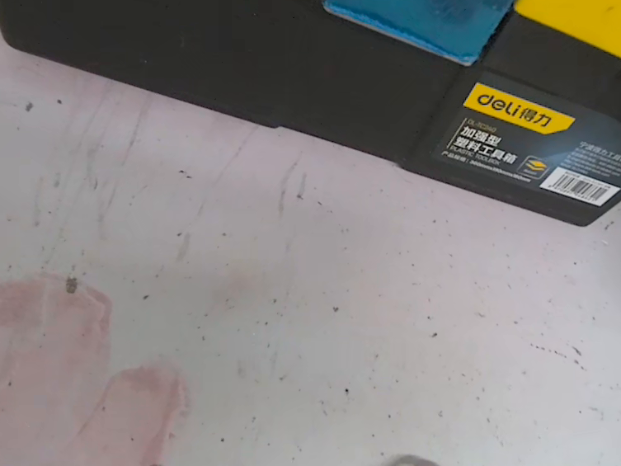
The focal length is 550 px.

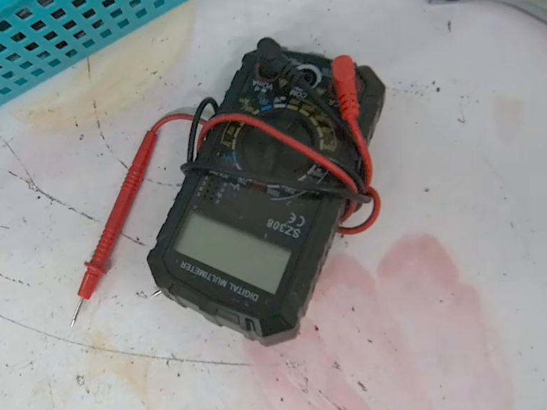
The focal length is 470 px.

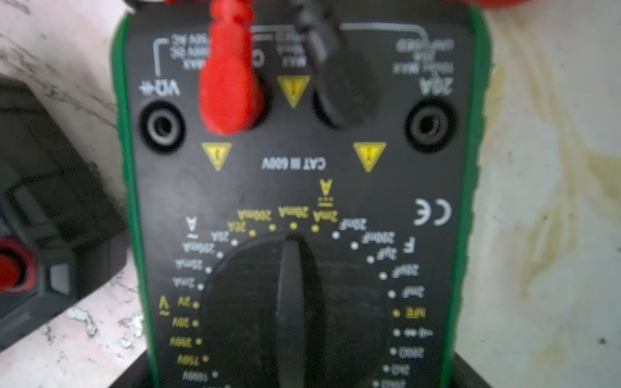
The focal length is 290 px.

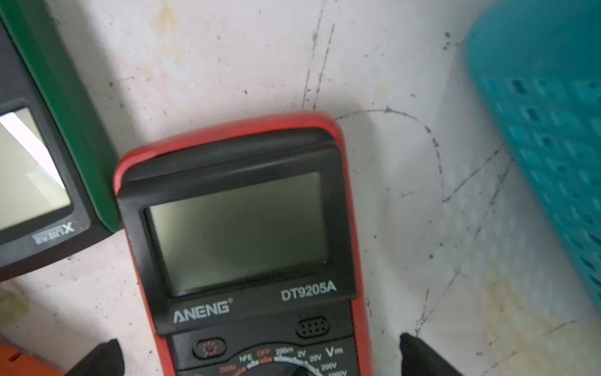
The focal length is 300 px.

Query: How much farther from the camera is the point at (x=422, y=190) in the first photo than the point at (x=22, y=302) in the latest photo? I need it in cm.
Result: 18.6 centimeters
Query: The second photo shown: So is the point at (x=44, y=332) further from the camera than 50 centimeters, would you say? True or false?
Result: False
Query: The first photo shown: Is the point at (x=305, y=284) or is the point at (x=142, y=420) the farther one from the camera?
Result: The point at (x=305, y=284)
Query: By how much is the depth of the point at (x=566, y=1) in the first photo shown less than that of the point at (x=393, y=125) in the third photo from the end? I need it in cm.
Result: 6.3 centimeters
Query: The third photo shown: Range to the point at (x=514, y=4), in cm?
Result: 7.8 centimeters
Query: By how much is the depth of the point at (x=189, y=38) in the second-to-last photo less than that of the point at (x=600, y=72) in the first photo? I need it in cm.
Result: 15.0 centimeters
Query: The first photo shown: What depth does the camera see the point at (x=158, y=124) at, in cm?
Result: 29.5 centimeters
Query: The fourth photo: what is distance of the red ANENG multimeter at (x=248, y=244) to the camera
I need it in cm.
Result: 10.4 centimeters
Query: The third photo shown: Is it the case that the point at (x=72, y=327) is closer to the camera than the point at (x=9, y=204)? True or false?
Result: False
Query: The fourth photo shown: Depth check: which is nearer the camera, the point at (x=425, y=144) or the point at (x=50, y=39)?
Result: The point at (x=50, y=39)
